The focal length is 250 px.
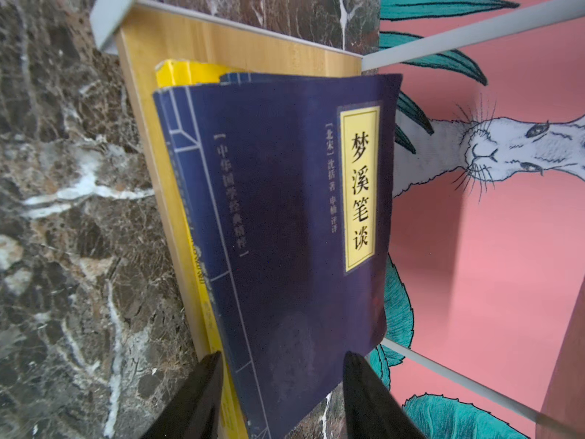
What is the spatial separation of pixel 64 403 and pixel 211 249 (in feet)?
0.412

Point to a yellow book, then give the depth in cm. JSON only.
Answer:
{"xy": [184, 74], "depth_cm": 10.2}

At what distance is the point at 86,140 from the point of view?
4.70 inches

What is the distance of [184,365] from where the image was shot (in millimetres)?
176

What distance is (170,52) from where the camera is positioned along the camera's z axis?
111 millimetres

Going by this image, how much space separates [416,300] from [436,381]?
13.5cm

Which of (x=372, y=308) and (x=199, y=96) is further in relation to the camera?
(x=372, y=308)

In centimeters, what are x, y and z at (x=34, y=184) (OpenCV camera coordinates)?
(-11.8, -1.5, 10.7)

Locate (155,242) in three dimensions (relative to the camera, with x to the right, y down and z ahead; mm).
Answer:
(-86, 14, 150)

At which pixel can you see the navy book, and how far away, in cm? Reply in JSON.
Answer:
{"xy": [294, 212], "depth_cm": 12.3}

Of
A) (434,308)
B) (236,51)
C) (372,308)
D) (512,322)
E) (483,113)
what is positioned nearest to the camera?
(236,51)

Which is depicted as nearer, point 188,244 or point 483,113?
point 188,244

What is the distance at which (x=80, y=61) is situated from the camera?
0.115m

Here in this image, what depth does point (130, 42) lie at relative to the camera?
0.100 metres

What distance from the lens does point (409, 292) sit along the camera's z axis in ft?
1.310

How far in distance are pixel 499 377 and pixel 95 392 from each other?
1.530 ft

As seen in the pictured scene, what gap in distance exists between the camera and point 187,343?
17.6 centimetres

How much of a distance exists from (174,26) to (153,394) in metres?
0.204

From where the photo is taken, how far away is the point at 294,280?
0.130 m
